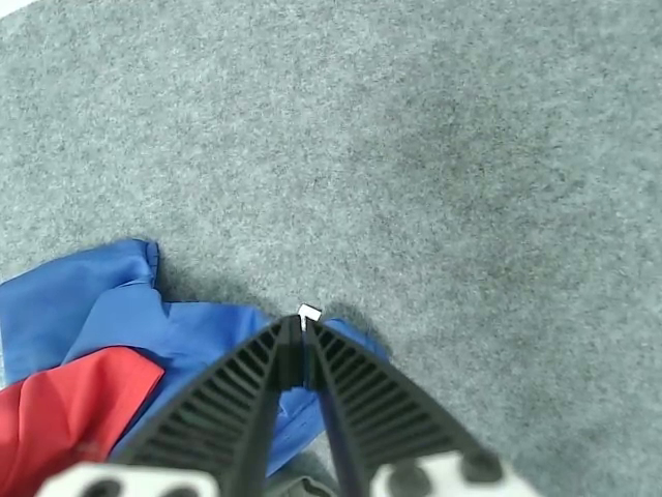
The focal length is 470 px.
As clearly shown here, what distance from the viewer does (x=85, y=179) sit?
0.319 metres

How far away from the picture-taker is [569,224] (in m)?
0.271

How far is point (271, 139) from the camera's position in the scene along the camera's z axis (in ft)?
0.992

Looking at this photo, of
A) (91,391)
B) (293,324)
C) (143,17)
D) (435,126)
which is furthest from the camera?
(143,17)

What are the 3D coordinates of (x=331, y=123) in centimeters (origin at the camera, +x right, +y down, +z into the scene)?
(0.2, -8.0, 29.7)

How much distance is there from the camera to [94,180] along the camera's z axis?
1.044 feet

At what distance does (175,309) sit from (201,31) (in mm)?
188

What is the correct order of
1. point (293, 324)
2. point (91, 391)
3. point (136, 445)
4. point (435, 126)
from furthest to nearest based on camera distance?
1. point (435, 126)
2. point (91, 391)
3. point (293, 324)
4. point (136, 445)

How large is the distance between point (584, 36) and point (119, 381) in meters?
0.336

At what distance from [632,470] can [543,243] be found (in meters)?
0.133

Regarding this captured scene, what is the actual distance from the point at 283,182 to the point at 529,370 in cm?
18.4

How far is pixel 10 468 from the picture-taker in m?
0.221

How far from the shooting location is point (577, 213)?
10.67 inches

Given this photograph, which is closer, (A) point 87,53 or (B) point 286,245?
(B) point 286,245

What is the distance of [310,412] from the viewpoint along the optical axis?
0.271m

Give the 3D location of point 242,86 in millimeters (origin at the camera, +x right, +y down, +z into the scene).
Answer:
(-57, -108, 309)

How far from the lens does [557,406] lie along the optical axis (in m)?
0.263

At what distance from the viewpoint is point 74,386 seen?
25.3cm

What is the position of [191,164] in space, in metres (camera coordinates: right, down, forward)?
(-0.091, -0.057, 0.309)

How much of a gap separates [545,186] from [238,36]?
0.715 feet

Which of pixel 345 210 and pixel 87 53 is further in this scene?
pixel 87 53

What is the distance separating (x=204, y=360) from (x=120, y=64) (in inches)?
8.31

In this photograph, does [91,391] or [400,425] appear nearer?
[400,425]
